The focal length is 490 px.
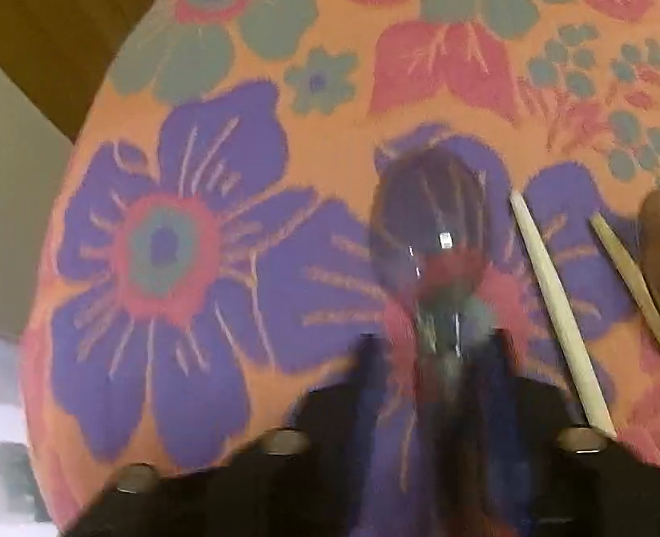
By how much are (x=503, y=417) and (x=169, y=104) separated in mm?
153

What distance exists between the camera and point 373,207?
144mm

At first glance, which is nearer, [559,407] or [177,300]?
[559,407]

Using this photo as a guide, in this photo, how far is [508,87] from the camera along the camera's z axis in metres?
0.148

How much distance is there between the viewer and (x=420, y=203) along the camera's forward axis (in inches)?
5.58

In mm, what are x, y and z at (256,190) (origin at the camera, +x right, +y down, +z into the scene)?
(-23, -24, 153)

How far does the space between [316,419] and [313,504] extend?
19mm

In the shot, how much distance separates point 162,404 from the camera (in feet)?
0.455

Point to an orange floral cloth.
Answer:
(246, 34)

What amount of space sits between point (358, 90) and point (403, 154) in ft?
0.096

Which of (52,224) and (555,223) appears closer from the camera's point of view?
(555,223)

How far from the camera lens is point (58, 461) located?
0.464ft

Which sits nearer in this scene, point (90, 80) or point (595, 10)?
point (595, 10)

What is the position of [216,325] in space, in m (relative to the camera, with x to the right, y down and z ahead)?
(-0.034, 0.017, 0.143)

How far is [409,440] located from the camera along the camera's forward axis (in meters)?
0.124

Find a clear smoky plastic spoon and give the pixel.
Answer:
(428, 225)

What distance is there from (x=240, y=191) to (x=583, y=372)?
11.5 centimetres

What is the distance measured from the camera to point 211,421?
0.135 meters

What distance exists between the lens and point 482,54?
0.154 metres
